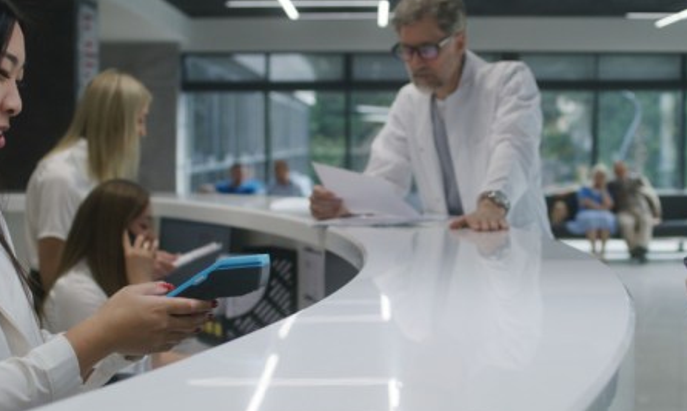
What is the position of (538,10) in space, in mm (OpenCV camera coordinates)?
(2775, -2785, 14771)

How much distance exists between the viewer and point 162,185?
15.4m

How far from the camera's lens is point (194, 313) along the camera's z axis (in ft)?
4.86

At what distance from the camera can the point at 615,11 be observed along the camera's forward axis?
14.7 m

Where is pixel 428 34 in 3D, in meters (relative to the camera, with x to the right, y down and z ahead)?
(0.29, -0.58, 3.55)

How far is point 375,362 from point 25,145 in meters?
10.6

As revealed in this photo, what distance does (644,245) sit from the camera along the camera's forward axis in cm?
1362

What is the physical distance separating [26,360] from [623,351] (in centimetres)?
77

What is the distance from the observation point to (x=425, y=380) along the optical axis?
103 cm

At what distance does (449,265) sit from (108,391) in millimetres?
1275

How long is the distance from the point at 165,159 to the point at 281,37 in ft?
8.15

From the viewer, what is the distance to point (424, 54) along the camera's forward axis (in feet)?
11.8

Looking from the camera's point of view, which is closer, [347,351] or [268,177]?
[347,351]

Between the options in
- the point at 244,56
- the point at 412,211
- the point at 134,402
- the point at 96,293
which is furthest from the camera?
the point at 244,56

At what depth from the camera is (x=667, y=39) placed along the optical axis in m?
15.4

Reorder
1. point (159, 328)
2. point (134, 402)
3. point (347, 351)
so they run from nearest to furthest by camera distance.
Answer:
point (134, 402) < point (347, 351) < point (159, 328)

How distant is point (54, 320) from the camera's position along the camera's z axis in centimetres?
314

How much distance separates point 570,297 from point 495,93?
2.17m

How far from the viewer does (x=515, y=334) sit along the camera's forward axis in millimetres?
1308

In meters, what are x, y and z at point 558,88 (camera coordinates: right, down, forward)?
(3.26, -1.78, 15.68)

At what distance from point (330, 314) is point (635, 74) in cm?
1507

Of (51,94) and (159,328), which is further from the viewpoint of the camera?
(51,94)

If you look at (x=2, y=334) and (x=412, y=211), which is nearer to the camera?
(x=2, y=334)
